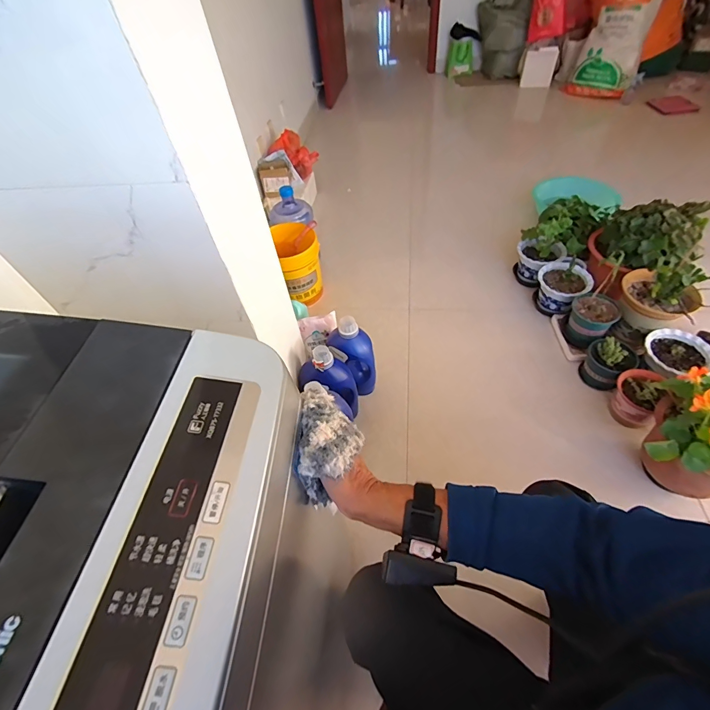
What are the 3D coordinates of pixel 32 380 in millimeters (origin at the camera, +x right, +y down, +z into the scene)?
(-275, 21, 315)

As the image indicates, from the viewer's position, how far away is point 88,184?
57.5cm

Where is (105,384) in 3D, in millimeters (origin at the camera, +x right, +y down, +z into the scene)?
(-216, 25, 321)

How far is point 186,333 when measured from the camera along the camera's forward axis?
0.37 m

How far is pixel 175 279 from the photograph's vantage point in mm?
714

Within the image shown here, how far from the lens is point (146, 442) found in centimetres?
29.7

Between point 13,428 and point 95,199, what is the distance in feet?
1.50

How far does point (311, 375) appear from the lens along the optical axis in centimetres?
114.7

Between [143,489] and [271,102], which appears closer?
[143,489]

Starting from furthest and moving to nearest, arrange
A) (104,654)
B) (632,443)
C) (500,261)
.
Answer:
(500,261), (632,443), (104,654)

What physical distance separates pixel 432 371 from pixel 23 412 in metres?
1.20

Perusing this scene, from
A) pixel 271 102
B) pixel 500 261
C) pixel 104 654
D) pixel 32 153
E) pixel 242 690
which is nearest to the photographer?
pixel 104 654

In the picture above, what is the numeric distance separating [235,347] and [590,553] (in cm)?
35.7

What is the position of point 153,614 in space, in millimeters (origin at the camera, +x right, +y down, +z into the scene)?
(-126, 162, 231)

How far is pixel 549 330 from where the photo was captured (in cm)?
144.3

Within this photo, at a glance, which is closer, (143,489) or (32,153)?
(143,489)

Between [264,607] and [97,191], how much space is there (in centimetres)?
63.8

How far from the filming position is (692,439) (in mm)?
861

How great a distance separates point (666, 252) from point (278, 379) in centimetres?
144.4

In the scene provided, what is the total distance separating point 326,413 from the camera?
40.6 centimetres

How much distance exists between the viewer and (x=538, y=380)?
1328mm

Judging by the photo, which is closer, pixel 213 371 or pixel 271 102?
pixel 213 371

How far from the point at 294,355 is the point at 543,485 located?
731 millimetres
